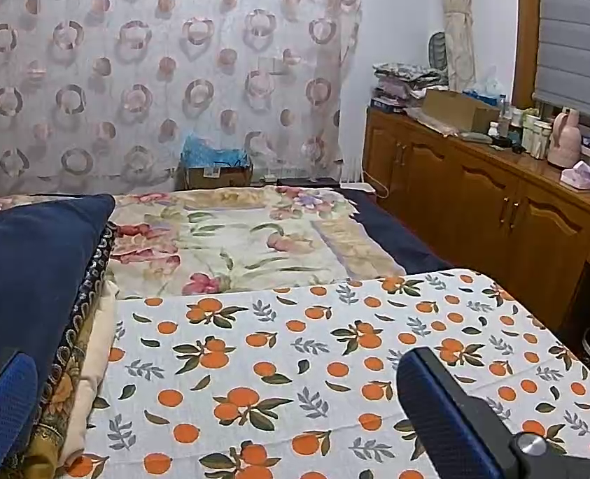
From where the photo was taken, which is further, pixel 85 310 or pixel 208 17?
pixel 208 17

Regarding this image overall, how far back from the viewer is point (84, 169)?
1.887 meters

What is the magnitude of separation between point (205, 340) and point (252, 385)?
7.2 cm

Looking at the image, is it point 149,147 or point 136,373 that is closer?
point 136,373

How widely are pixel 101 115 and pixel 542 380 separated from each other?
197.8 cm

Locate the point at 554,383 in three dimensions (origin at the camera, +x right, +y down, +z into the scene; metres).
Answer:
(0.284, 0.149, 0.385)

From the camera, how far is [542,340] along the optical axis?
450mm

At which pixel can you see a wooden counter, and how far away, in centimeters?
[542,198], 131.6 centimeters

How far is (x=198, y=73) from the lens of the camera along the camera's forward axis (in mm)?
1906

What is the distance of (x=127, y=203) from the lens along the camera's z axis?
1.348 meters

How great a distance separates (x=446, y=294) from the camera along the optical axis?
51.8 cm

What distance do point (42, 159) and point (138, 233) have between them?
104.7 centimetres

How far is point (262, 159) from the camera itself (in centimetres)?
216.6

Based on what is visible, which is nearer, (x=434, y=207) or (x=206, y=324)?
(x=206, y=324)

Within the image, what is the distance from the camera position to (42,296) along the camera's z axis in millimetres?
265

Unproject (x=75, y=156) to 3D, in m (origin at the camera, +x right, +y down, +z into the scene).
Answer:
(-1.029, -0.398, 1.846)

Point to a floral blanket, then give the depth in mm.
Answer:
(241, 240), 1182 mm

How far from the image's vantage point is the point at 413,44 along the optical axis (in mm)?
2199

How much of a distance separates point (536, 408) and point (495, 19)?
2.013 meters
